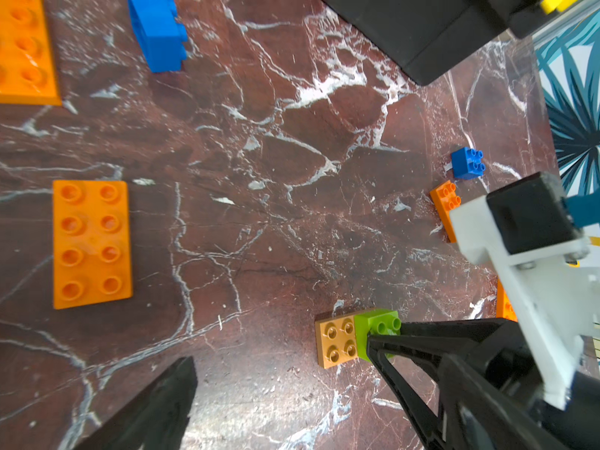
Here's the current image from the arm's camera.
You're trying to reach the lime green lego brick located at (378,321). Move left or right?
right
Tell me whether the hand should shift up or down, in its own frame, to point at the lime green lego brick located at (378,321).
down
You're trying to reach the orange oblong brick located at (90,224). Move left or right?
left
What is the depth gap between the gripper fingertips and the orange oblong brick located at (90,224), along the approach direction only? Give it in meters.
about 0.061 m
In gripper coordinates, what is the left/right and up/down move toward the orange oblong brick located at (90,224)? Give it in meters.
0.124 m to the left, 0.026 m up
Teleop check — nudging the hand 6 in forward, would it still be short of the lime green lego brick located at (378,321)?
nope
